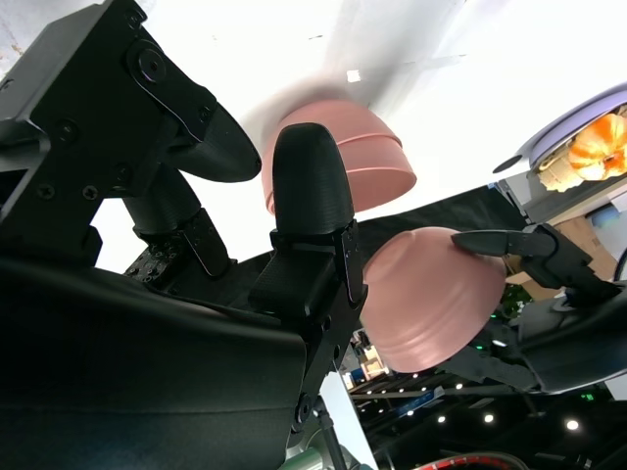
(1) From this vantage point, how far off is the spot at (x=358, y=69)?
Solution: 29.9 centimetres
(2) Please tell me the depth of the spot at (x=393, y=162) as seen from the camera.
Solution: 28.4 centimetres
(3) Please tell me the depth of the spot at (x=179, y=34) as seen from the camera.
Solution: 21.0 centimetres
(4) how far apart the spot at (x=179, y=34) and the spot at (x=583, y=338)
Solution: 29.7 centimetres
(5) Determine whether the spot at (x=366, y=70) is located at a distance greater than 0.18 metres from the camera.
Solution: Yes
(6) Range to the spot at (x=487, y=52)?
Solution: 35.3 centimetres
